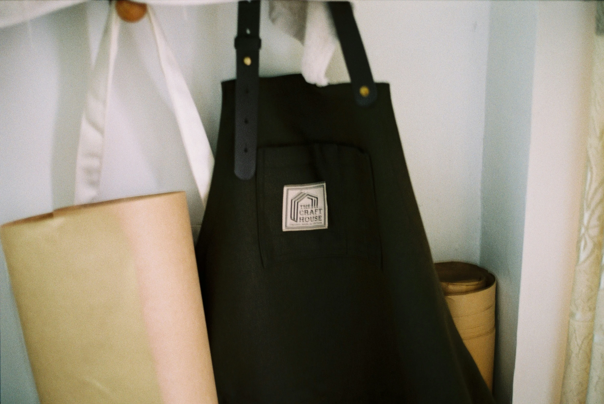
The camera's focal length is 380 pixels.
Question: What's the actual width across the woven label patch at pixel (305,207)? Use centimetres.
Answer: About 7.6 cm, judging by the image.

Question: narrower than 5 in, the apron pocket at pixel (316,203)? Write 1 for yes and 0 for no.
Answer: 0

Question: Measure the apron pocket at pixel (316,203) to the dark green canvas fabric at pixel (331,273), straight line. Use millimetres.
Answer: Roughly 109 mm.

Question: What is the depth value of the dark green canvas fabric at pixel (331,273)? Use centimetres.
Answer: The dark green canvas fabric at pixel (331,273) sits about 58.0 cm away.

